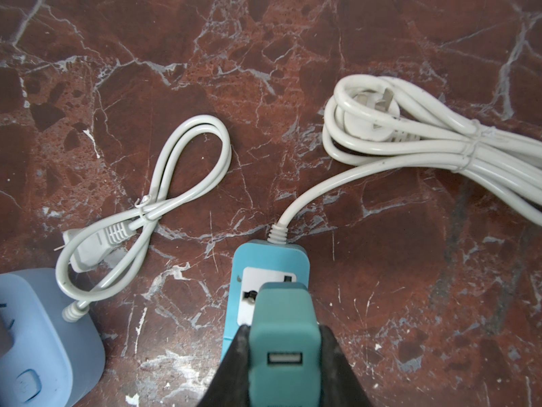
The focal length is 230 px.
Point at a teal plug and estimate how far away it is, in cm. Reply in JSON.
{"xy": [284, 334], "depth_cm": 8.1}
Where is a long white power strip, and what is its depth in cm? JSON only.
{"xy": [519, 167], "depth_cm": 14.5}
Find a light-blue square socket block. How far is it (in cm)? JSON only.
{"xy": [261, 255], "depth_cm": 14.5}
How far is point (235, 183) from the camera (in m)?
0.18
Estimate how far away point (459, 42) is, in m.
0.18
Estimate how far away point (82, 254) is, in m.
0.17
